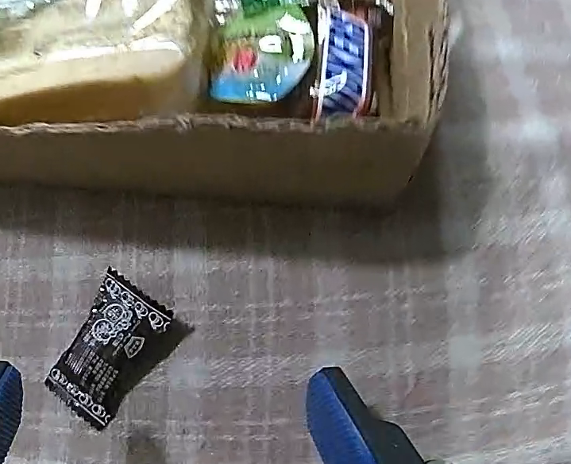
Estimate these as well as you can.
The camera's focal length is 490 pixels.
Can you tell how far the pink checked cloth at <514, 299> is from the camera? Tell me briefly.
Estimated at 16 centimeters.
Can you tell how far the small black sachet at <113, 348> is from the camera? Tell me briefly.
Estimated at 15 centimeters.
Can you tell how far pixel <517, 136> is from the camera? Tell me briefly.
Estimated at 18 centimeters.
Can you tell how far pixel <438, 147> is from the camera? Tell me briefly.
Estimated at 18 centimeters.
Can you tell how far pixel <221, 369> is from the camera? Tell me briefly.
Estimated at 16 centimeters.
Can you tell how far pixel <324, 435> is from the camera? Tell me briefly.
Estimated at 11 centimeters.
